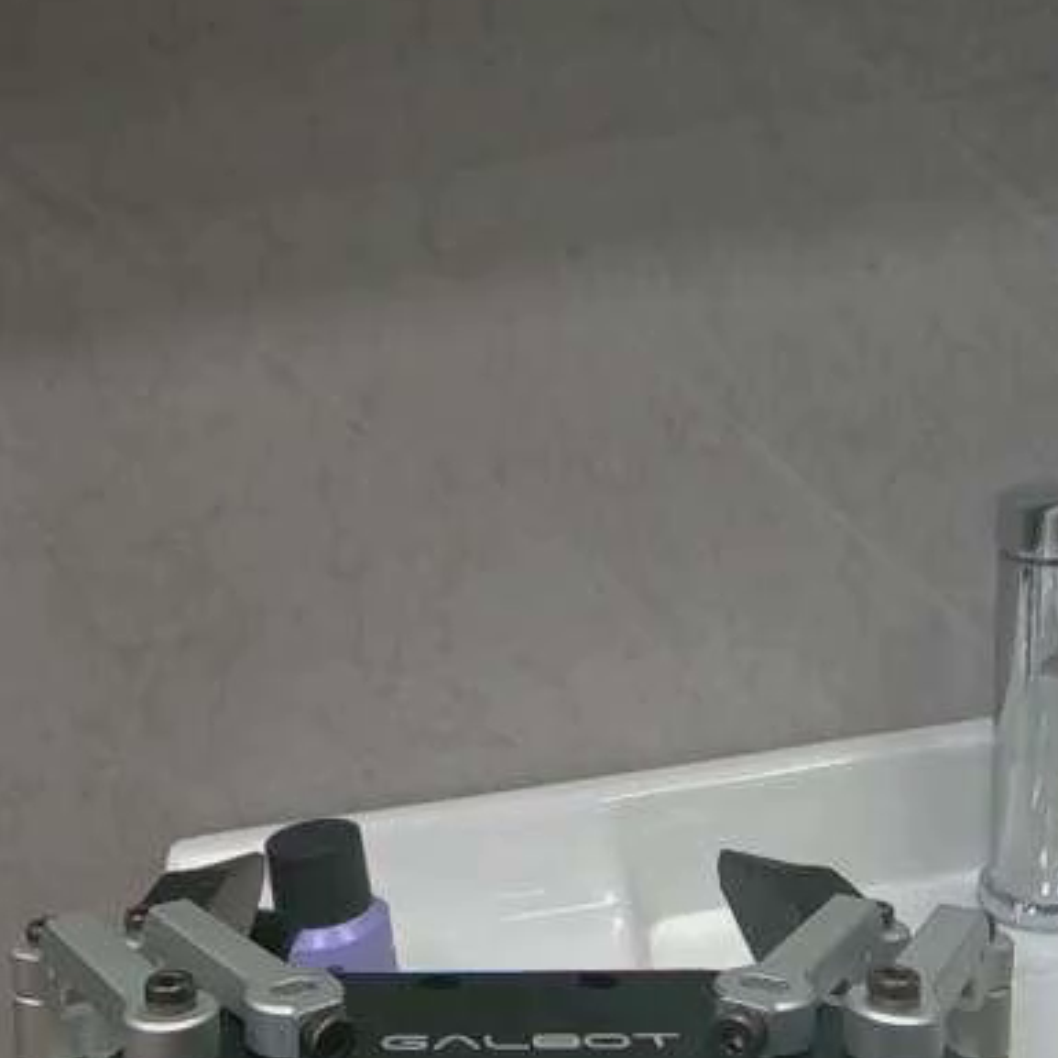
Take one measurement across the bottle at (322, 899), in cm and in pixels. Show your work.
Real size: about 3.3 cm
Opposite edges: (275, 907), (373, 891)
Size in the image = sqrt((373 - 275)^2 + (907 - 891)^2) = 99 px
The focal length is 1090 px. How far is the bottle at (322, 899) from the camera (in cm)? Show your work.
Depth = focal length * real size / size in the image = 1090 * 3.3 / 99 = 36.3 cm
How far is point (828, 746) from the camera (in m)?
0.536
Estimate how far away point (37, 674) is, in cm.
52.0
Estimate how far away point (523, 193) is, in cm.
48.0
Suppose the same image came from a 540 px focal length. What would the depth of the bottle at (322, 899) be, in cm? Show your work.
Depth = focal length * real size / size in the image = 540 * 3.3 / 99 = 18.0 cm
